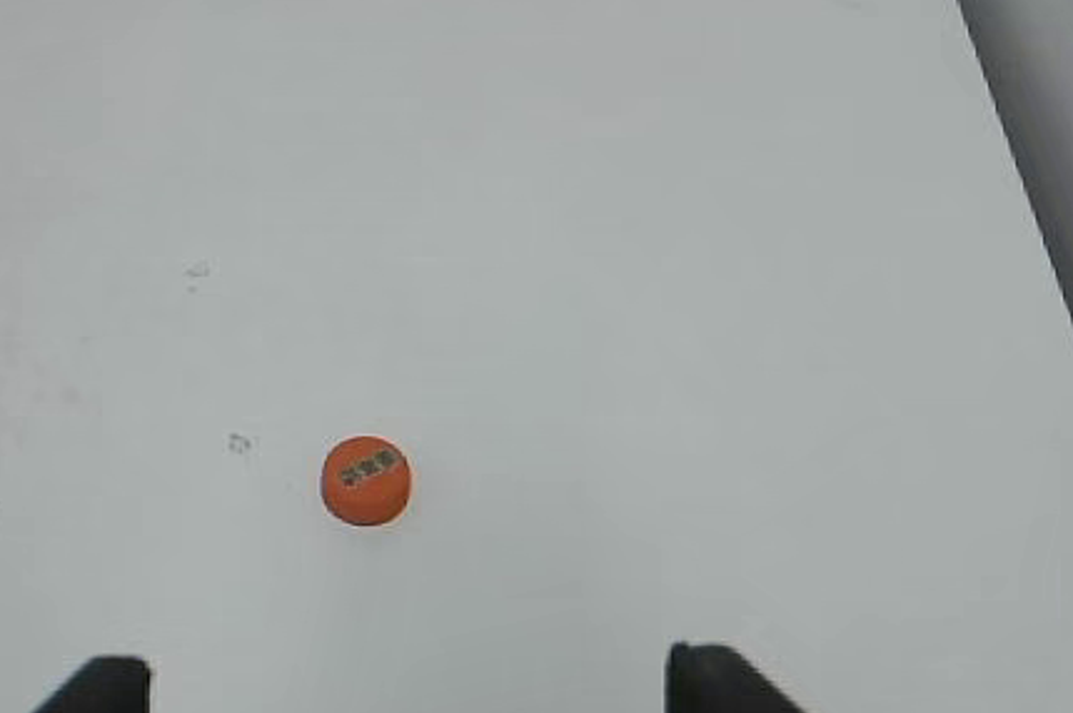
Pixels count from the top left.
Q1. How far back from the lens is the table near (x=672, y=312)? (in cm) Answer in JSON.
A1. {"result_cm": 47}

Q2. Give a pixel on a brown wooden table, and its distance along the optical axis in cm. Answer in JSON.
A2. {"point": null, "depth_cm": null}

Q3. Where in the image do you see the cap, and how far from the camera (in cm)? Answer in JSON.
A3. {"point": [368, 477], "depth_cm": 39}

